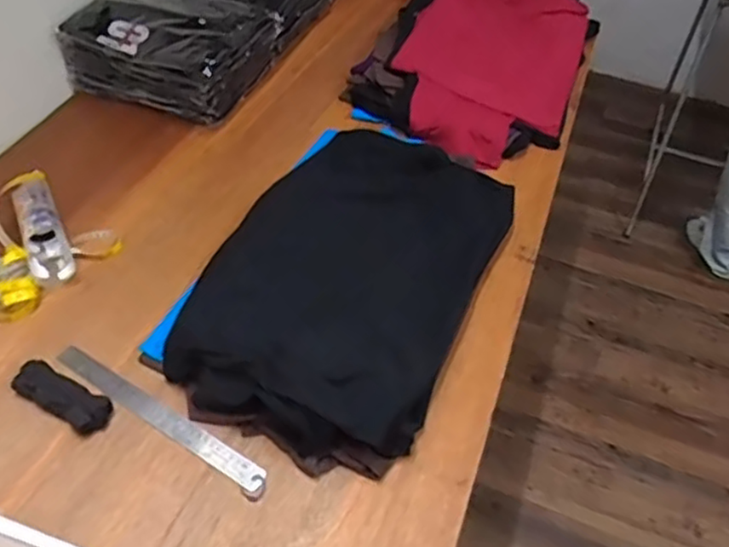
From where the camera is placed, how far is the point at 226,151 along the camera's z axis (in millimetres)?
1127

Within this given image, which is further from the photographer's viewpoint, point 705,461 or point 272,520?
point 705,461

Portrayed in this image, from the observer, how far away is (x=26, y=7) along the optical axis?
4.313 feet

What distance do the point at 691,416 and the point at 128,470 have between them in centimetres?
152.7

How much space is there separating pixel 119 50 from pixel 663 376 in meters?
1.605

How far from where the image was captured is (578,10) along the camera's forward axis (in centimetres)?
140.4

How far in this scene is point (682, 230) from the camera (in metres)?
2.142

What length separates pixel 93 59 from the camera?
1185 mm

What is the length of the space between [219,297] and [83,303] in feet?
0.712

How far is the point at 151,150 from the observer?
120.4 cm

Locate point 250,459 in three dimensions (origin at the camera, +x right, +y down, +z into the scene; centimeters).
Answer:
(-13.6, 22.4, 80.6)

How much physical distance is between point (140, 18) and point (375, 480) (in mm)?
893

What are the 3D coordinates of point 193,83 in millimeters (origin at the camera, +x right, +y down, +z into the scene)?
(-285, -319, 1112)

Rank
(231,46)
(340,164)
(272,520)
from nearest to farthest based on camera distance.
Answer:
(272,520)
(340,164)
(231,46)

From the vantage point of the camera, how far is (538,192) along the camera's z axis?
3.661ft

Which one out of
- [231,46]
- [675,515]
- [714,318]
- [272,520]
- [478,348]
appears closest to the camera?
[272,520]

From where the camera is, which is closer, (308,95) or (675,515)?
(308,95)

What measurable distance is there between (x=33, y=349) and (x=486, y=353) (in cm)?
61.0

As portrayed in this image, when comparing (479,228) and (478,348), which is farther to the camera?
(479,228)

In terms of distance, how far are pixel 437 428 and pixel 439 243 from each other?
0.290 m

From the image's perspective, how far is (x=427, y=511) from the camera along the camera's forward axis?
778 mm

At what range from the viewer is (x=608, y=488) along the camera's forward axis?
1.614 meters

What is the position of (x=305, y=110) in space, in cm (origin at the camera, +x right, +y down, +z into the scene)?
(-11.8, -32.9, 132.1)
